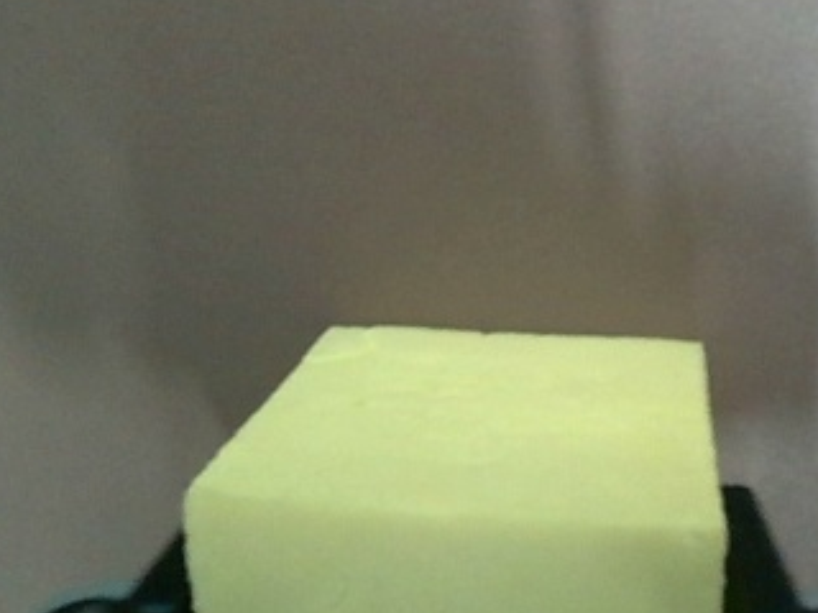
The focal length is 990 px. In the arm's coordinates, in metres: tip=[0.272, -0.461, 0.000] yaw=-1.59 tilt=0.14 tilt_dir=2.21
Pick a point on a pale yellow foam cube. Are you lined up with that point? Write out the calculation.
Pale yellow foam cube: at (456, 542)
Going straight down, the gripper lands at: (485, 556)
Gap right in the image: about 0.006 m, ignoring height (the point only appears left of the landing spot because of the viewpoint)
Gap up in the image: about 0.030 m
Image right, in the arm's axes = (cos(yaw), sin(yaw)) = (cos(-1.59), sin(-1.59)) = (-0.019, -1.000)
Image up, in the arm's axes = (-sin(yaw), cos(yaw)) = (1.000, -0.019)
Move = gap right * image right + gap up * image up = 0.006 * (-0.019, -1.000) + 0.030 * (1.000, -0.019) = (0.030, -0.007) m
New position = tip + move = (0.272, -0.461) + (0.030, -0.007) = (0.302, -0.468) m
Distance to move = sqrt(0.030^2 + (-0.007)^2) = 0.031 m
Lined up (within 0.02 m)? 0.031 >= 0.02, so no
